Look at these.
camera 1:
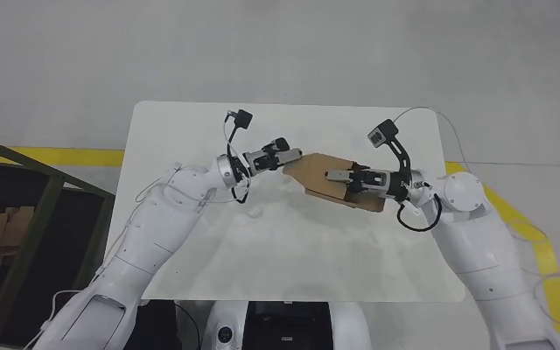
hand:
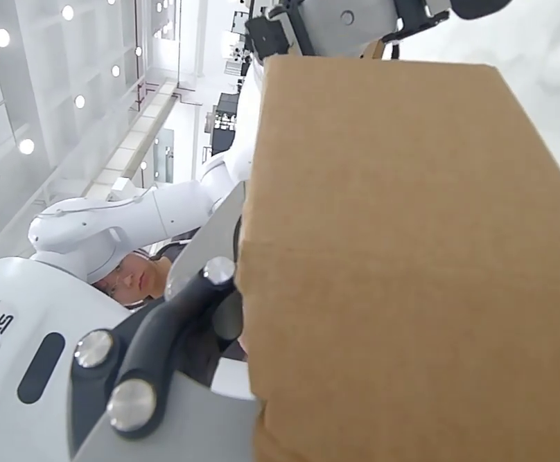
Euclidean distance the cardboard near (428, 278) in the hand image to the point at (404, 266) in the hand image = 5mm.
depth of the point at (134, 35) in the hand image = 6080mm.
